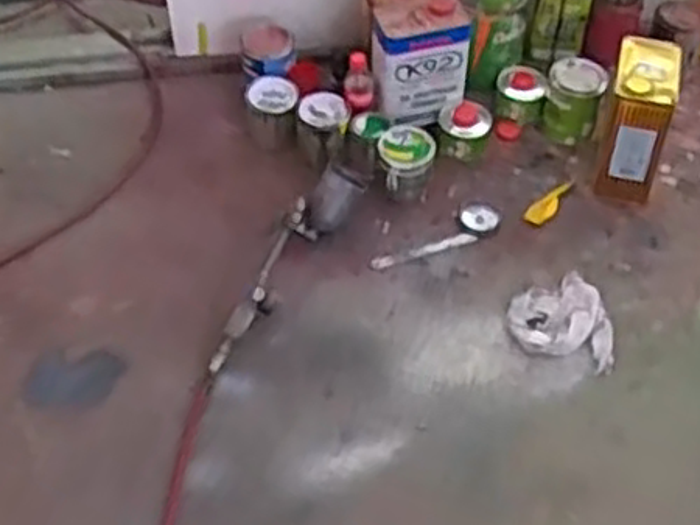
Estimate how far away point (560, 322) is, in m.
1.709
